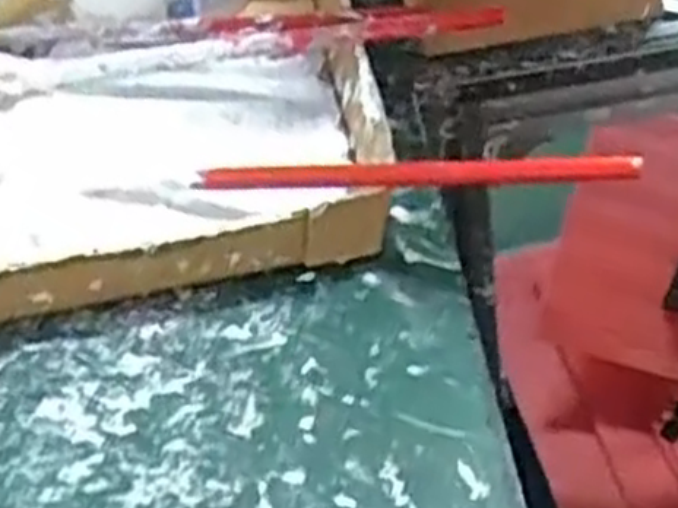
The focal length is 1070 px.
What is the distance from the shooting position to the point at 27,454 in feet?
1.447

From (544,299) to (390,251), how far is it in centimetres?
59.5

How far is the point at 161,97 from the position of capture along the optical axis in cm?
59.2

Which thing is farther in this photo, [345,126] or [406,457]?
[345,126]

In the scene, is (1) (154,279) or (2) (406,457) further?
(1) (154,279)

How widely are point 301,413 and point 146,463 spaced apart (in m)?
0.060

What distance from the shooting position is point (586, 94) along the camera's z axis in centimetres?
58.6

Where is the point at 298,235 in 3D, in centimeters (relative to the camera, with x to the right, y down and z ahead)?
(-1.7, -0.8, 47.2)

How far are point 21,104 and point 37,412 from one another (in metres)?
0.204

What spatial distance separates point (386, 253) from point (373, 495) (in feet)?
0.395

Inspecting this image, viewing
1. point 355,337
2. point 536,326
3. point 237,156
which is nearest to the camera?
point 355,337

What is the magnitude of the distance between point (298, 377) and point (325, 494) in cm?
5.5

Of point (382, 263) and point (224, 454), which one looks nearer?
point (224, 454)

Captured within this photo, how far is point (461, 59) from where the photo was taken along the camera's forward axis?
22.80 inches

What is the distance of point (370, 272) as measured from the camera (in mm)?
482

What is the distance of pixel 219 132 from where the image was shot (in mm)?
558

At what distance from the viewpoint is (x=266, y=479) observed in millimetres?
419

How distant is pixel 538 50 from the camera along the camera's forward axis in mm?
564

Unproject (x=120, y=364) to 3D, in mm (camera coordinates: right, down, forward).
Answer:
(-88, 44, 465)

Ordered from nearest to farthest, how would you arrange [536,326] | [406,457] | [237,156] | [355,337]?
[406,457], [355,337], [237,156], [536,326]

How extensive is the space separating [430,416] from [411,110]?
191mm

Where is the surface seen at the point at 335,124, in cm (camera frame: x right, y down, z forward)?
(-0.1, -6.6, 55.1)

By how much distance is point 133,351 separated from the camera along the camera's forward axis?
1.541 feet
